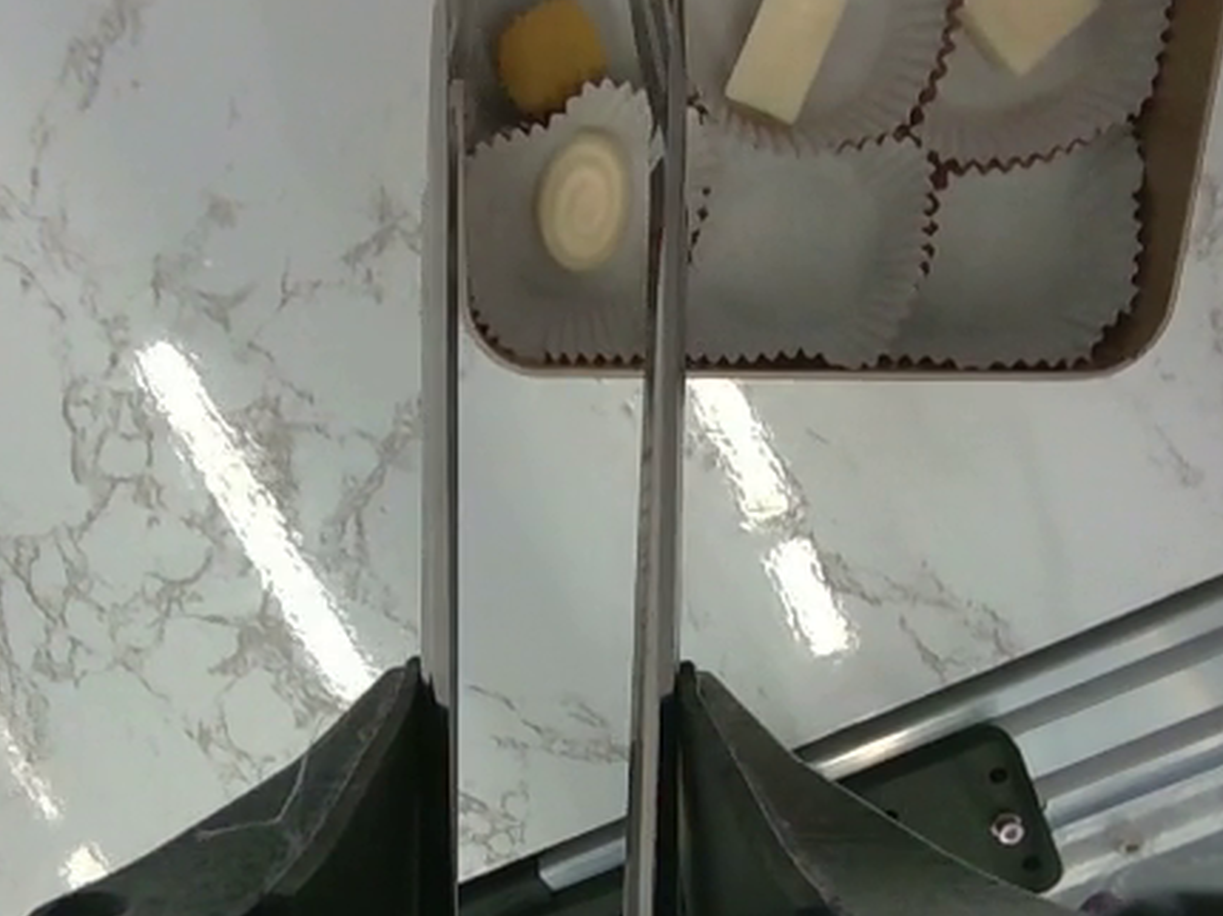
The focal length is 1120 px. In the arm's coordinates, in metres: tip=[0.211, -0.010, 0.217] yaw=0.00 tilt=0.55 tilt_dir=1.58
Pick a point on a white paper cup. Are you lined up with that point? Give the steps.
White paper cup: at (1036, 243)
Spot straight below the gripper: (557, 398)
Gap right in the image: about 0.138 m
Gap up in the image: about 0.047 m
Image right, in the arm's axes = (cos(yaw), sin(yaw)) = (cos(0.00), sin(0.00)) = (1.000, 0.000)
Image up, in the arm's axes = (-sin(yaw), cos(yaw)) = (0.000, 1.000)
Move = gap right * image right + gap up * image up = 0.138 * (1.000, 0.000) + 0.047 * (0.000, 1.000) = (0.138, 0.047) m
Goal = tip + move = (0.211, -0.010) + (0.138, 0.047) = (0.349, 0.037) m
Length of the move = sqrt(0.138^2 + 0.047^2) = 0.146 m
Lined up (within 0.02 m)? 0.146 >= 0.02, so no
